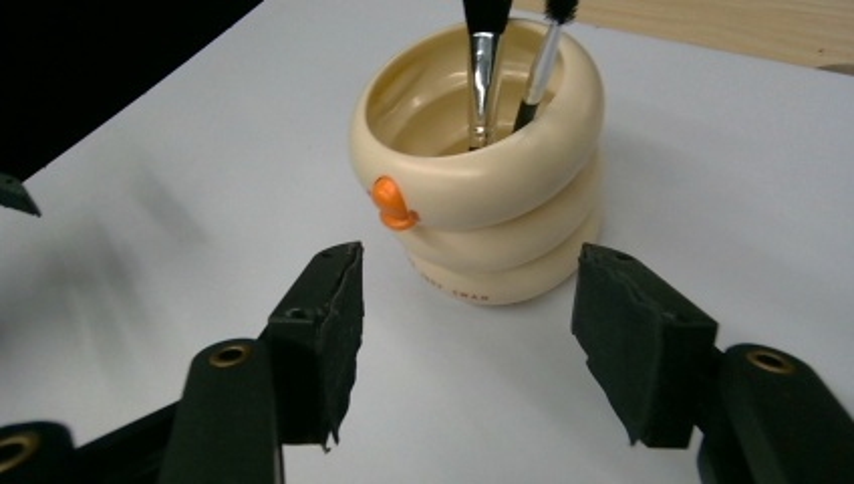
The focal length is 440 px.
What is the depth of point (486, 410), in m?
0.189
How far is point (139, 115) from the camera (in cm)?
46.1
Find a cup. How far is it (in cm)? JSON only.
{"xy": [482, 172], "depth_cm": 14.5}
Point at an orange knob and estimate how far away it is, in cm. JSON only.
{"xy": [391, 204], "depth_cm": 15.6}
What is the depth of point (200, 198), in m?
0.345
